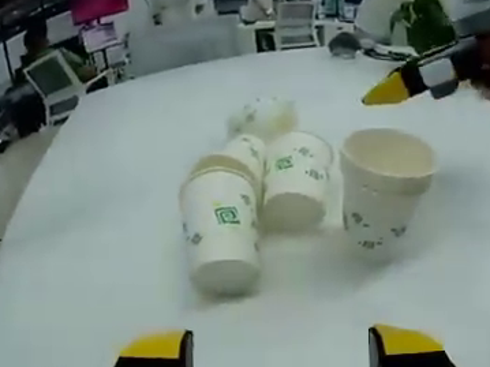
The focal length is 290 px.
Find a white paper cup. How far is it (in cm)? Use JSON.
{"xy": [217, 198], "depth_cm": 22.1}
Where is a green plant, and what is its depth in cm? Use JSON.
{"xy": [421, 12], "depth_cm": 60.4}
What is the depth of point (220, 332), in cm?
19.8
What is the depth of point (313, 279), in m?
0.23
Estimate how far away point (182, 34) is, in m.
0.94
